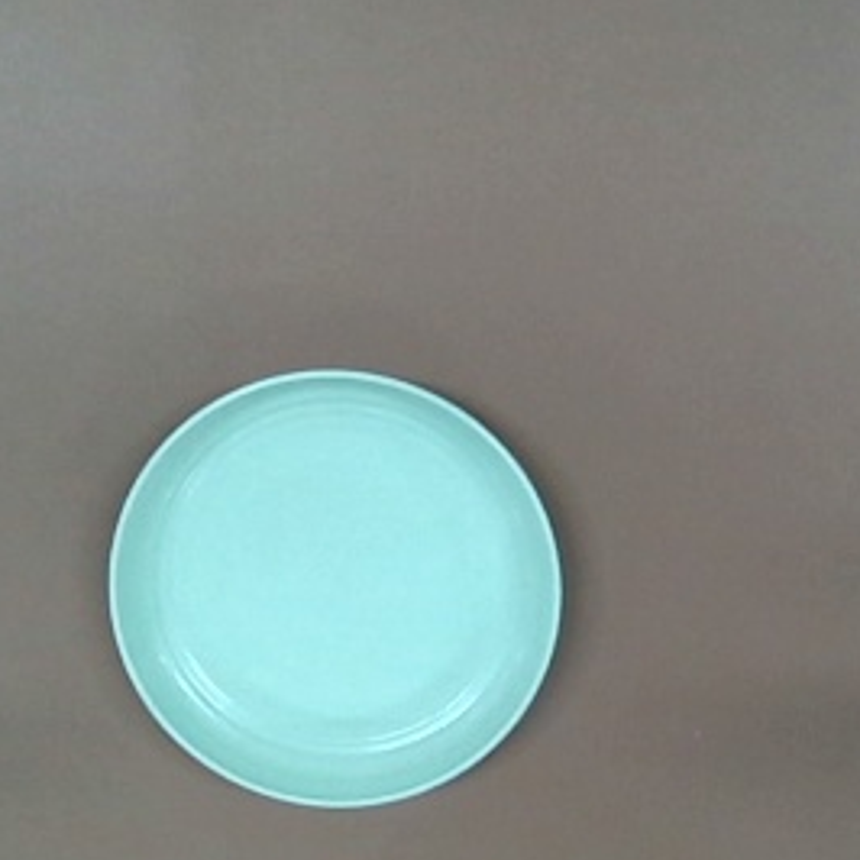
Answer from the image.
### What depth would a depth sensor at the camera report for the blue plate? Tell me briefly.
Its depth is about 56.9 cm.

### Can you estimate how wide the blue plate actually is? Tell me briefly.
Looks like 19.8 cm.

